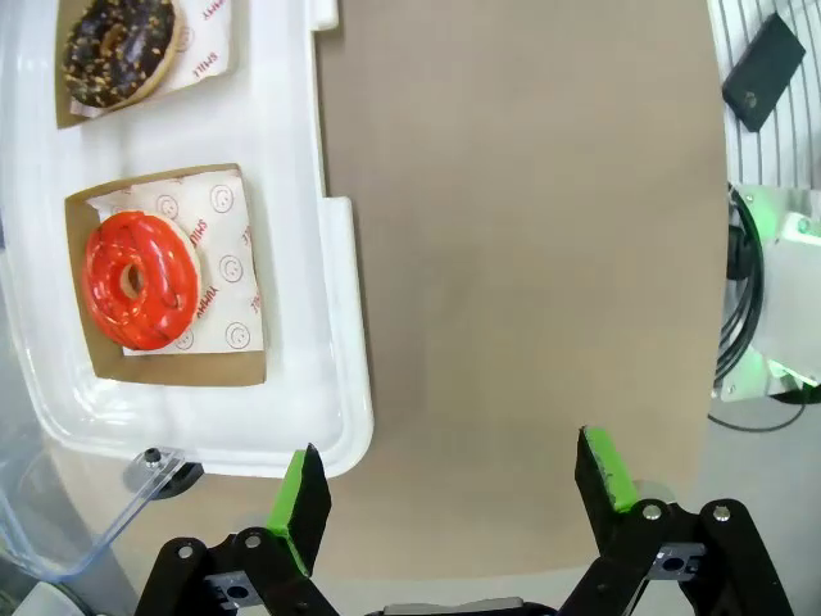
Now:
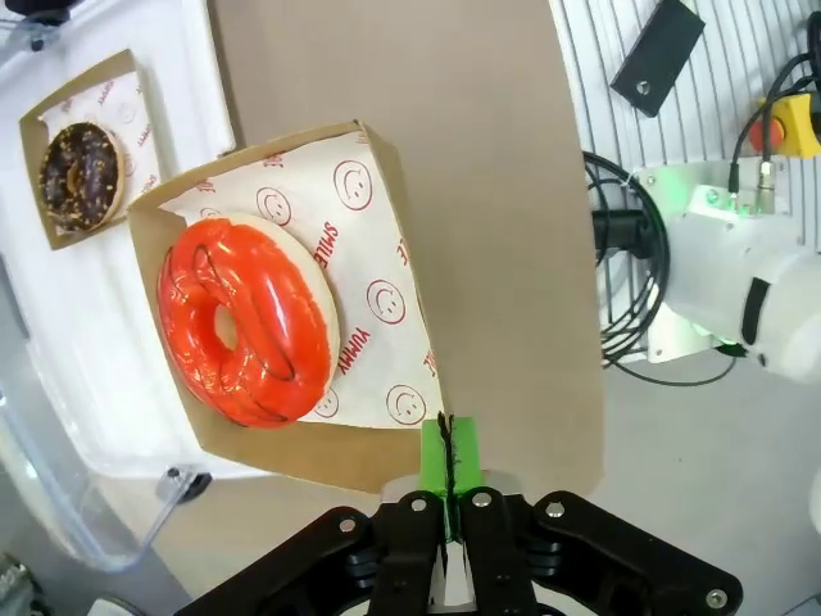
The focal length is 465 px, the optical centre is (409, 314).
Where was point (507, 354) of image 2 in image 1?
[619, 355]
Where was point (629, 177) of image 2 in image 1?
[732, 189]
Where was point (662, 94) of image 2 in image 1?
[765, 111]
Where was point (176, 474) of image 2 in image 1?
[156, 458]
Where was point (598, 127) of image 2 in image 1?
hidden
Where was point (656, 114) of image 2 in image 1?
[757, 131]
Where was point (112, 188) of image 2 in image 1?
[159, 52]
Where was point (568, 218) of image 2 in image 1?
[709, 200]
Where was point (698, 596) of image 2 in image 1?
on the gripper
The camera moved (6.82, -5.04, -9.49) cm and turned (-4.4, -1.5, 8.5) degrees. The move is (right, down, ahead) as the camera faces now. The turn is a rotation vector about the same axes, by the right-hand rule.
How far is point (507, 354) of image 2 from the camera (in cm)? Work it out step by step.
Same point in image 1: (619, 355)
Lens distortion: too large to triangulate
Depth ~ 38.3 cm
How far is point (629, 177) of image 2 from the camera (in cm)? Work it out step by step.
Same point in image 1: (732, 189)
Lens distortion: too large to triangulate
Depth ~ 44.2 cm
